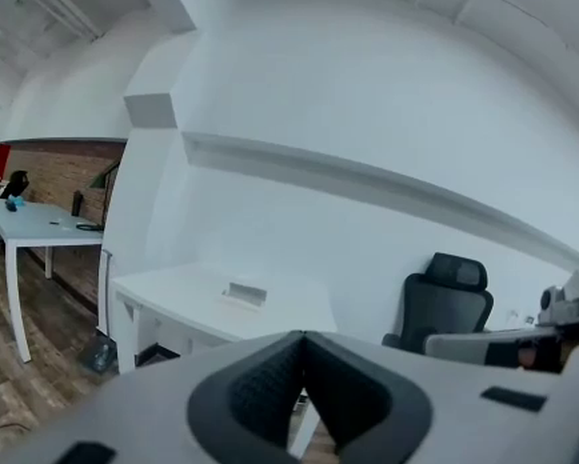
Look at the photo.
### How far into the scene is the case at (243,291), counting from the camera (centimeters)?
79.3 cm

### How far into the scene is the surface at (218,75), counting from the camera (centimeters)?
101.7 cm

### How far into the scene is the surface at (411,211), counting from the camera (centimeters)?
102.8 cm

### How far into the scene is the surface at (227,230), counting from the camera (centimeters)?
114.1 cm

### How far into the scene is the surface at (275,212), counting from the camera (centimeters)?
111.3 cm

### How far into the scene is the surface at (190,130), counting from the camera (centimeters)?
102.2 cm

